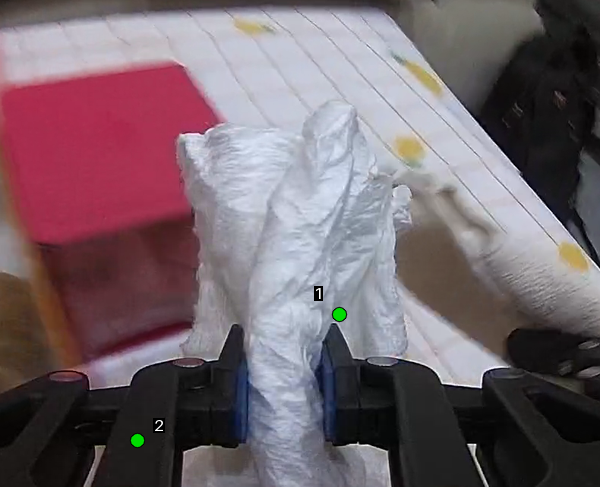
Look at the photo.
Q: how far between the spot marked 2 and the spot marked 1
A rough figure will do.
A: Around 7 cm
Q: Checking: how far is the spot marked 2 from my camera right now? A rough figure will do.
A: Around 8 cm
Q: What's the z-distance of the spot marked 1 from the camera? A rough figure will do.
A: Around 14 cm
